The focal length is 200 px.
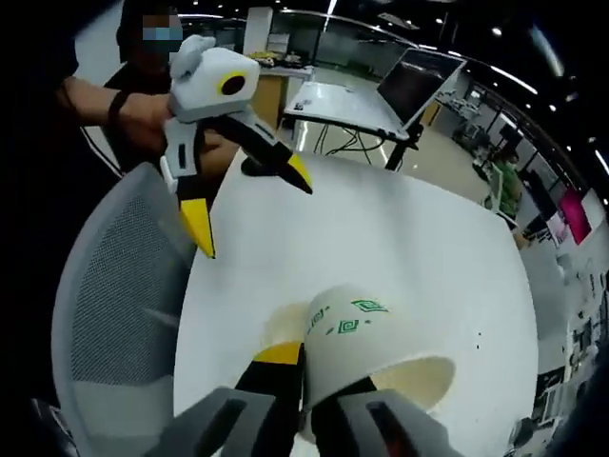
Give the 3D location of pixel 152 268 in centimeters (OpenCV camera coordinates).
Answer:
(-23.4, 3.7, 24.0)

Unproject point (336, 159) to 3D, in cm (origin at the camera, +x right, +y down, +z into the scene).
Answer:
(8.4, -23.1, 50.9)

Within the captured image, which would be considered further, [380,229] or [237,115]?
[380,229]

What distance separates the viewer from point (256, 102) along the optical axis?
4.647ft

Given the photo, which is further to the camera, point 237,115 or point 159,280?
point 159,280

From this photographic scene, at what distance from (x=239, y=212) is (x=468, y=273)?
0.57 meters

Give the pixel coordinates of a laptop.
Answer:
(419, 82)

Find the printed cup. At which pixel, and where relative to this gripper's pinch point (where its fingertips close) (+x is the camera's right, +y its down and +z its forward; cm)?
(371, 347), offset (1.2, -1.9, -6.6)

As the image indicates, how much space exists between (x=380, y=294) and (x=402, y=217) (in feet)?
0.71

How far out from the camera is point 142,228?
8.59 inches

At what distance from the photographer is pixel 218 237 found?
13.04 inches

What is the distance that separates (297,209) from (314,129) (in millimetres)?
1993

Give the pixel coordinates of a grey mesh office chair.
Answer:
[114,313]

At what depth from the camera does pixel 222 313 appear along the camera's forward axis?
0.878 ft

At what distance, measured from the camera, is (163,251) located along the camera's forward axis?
262 mm

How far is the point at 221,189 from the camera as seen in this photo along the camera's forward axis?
1.273ft

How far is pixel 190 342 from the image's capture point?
0.23m

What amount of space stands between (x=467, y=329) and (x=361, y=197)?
16.05 inches

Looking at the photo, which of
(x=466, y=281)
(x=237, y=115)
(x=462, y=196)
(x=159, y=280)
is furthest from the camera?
(x=462, y=196)

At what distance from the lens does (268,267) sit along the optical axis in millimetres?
320
